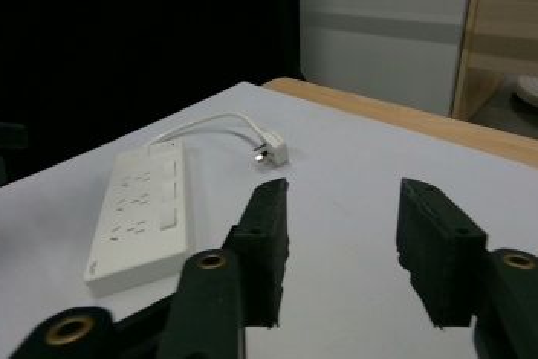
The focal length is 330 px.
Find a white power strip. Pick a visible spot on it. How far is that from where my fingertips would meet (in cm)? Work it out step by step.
Where the fingertips would meet: pixel (340, 202), depth ≈ 11.2 cm
White power strip: pixel (142, 245), depth ≈ 29.5 cm
Forward = object depth - fingertip depth = 29.5 - 11.2 = 18.3 cm
Right of the fingertips ≈ -16.2 cm
Down from the fingertips ≈ 4.9 cm
Straight-line distance = √(forward² + right² + down²) = √(18.3² + (-16.2)² + 4.9²) = 24.9 cm
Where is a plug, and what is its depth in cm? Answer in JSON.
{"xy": [272, 150], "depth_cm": 39.6}
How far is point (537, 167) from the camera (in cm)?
38.8
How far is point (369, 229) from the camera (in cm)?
31.2
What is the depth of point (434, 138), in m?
0.425
